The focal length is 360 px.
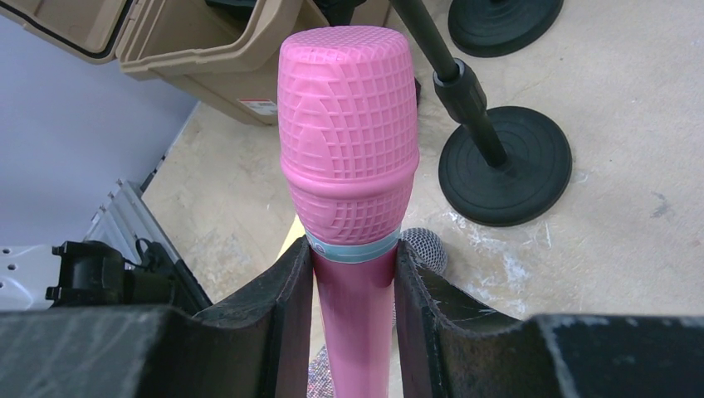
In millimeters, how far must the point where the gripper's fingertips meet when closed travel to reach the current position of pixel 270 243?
309

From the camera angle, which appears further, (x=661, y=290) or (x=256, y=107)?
(x=256, y=107)

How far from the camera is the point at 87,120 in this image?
0.586 metres

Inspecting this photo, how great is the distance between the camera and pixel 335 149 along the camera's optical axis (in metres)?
0.096

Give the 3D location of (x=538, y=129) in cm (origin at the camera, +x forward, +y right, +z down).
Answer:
(30.2, 15.1, -6.3)

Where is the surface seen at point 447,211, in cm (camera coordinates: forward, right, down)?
(33.4, 8.2, 0.6)

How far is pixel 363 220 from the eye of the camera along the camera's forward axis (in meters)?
0.109

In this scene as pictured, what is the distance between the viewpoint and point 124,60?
0.391m

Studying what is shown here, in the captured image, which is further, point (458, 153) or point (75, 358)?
point (458, 153)

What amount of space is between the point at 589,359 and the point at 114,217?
77.1 centimetres

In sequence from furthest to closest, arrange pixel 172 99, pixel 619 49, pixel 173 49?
pixel 172 99 > pixel 173 49 > pixel 619 49

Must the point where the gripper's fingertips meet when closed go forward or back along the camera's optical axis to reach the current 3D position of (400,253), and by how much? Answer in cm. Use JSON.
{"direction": "back", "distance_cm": 2.0}

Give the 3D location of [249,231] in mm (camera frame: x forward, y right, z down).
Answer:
(463, -140, 36)

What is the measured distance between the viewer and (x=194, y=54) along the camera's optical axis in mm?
308

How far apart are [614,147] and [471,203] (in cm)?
11.6

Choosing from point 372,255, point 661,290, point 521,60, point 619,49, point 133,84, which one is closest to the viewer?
point 372,255

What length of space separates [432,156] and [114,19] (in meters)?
0.382

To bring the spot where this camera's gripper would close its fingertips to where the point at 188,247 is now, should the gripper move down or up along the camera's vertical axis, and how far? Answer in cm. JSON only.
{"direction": "down", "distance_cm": 3.7}

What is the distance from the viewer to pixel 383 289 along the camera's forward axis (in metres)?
0.091

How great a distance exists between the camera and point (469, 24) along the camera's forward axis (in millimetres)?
365

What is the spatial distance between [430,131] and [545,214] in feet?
0.453

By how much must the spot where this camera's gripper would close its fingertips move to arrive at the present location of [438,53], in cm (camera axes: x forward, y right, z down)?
(3.7, 4.3, -10.4)

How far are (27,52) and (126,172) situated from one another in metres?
0.230

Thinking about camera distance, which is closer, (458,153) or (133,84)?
(458,153)

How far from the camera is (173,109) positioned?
66.6cm

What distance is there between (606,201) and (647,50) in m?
0.131

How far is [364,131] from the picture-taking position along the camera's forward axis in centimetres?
9.4
